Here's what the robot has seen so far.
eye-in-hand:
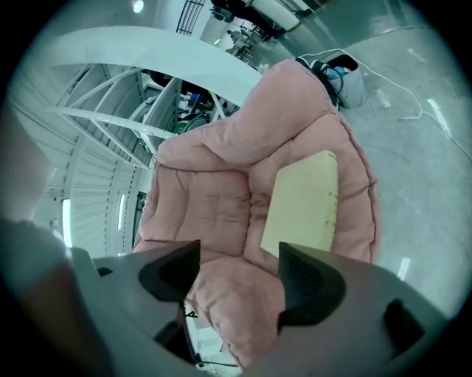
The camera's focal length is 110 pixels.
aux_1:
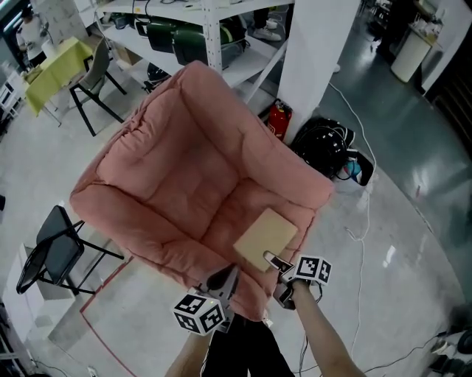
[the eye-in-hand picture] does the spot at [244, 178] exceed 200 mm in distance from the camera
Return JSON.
{"result": true}
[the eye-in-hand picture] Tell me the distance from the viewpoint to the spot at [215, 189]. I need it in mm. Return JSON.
{"result_mm": 489}
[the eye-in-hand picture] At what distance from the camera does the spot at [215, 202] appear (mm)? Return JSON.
{"result_mm": 483}
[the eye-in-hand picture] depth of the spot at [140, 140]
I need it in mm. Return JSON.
{"result_mm": 908}
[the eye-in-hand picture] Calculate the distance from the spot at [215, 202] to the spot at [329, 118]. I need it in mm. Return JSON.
{"result_mm": 492}
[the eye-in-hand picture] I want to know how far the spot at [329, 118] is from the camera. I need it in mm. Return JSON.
{"result_mm": 195}
